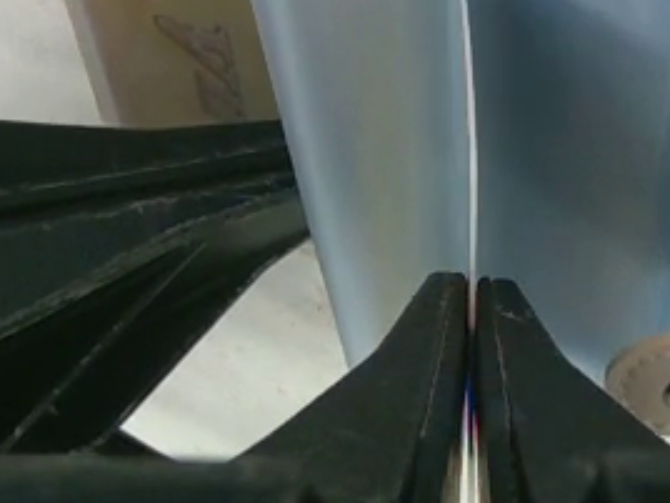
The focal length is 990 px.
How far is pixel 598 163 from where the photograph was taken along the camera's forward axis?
151 mm

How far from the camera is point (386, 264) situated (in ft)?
0.61

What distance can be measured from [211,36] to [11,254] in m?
0.06

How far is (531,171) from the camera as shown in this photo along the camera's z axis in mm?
161

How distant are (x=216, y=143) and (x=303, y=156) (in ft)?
0.05

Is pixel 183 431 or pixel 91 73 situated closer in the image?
pixel 91 73

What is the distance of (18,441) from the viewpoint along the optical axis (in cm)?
17.8

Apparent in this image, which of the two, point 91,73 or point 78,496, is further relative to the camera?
point 91,73

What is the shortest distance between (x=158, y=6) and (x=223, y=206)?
48 millimetres

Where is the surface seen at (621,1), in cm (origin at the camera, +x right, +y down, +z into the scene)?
(4.0, -3.5, 13.2)

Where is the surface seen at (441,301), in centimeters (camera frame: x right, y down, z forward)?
(1.4, 0.6, 12.9)

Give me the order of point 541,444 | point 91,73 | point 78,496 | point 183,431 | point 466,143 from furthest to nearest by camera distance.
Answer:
1. point 183,431
2. point 91,73
3. point 466,143
4. point 541,444
5. point 78,496

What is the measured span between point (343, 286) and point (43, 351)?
52 millimetres

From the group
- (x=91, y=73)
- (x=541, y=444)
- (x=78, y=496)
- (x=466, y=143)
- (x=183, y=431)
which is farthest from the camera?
(x=183, y=431)

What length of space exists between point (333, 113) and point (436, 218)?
0.099 feet

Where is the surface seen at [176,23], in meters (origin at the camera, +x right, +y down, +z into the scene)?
(-0.029, -0.043, 0.189)

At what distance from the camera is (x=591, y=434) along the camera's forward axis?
0.08m

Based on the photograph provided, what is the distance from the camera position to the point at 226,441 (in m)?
0.32

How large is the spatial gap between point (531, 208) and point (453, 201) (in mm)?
16

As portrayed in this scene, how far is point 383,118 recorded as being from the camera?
0.16 metres

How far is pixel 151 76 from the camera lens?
204 millimetres

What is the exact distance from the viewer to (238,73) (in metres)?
0.19
